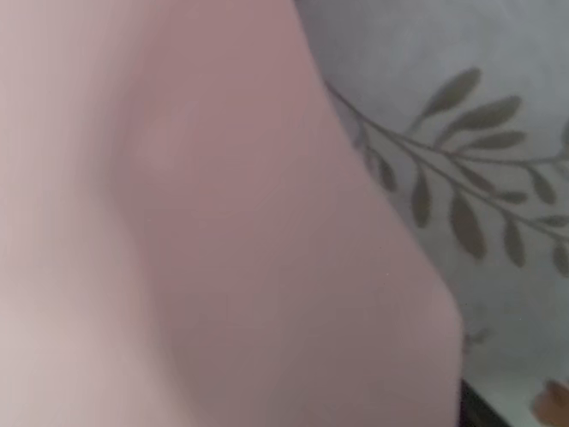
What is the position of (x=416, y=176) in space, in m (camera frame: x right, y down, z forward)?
(0.024, -0.007, 0.112)

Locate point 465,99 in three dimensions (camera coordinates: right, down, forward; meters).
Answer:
(0.031, -0.020, 0.106)

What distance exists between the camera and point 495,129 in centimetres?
10.7

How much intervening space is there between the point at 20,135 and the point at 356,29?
0.077 m

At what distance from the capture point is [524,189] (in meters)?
0.109

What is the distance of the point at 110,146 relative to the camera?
0.121 m

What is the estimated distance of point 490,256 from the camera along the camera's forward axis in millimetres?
114

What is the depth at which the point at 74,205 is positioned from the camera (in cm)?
12.8

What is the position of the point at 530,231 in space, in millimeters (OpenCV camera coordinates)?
(42, 2, 111)

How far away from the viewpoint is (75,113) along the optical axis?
4.71 inches

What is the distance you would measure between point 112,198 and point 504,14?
0.085 m

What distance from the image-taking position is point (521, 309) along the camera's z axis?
0.115m

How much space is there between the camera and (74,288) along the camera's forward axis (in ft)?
0.446

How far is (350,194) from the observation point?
116 mm
